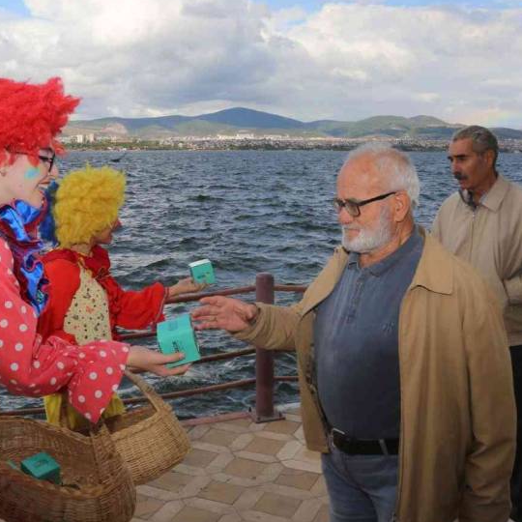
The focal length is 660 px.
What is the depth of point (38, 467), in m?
2.422
